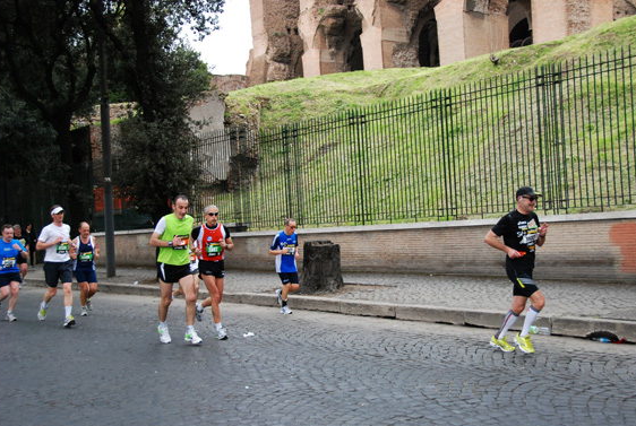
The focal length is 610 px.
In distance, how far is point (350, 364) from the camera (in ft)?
20.1

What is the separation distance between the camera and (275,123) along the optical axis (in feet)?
86.4

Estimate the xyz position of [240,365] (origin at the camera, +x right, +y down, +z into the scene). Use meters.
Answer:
(-0.78, 1.54, 6.21)

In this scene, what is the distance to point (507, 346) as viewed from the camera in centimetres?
646

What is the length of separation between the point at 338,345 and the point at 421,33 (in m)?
41.8

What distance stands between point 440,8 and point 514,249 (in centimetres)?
2907

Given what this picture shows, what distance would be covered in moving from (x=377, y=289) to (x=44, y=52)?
15355 mm

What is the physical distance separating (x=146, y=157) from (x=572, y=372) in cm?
1155

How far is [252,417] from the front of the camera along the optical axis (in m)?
4.54

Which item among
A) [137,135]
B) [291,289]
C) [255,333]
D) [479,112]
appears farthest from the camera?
[479,112]

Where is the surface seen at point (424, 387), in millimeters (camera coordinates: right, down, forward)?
(907, 1478, 5210)

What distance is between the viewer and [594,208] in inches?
467

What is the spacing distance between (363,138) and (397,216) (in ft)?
6.59

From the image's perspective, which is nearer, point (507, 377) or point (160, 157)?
point (507, 377)

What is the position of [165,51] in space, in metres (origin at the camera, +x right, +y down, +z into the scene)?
(-4.39, -4.67, 17.72)

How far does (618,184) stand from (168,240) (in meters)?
9.07

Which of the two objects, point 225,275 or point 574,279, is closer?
point 574,279

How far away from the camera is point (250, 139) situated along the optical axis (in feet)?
54.0

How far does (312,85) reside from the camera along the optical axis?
30.9m

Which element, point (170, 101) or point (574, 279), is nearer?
point (574, 279)

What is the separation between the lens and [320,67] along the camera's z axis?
45.6m

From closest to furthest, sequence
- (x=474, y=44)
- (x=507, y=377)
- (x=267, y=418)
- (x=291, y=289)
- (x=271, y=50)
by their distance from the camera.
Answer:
(x=267, y=418) → (x=507, y=377) → (x=291, y=289) → (x=474, y=44) → (x=271, y=50)

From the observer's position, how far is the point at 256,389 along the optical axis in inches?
209
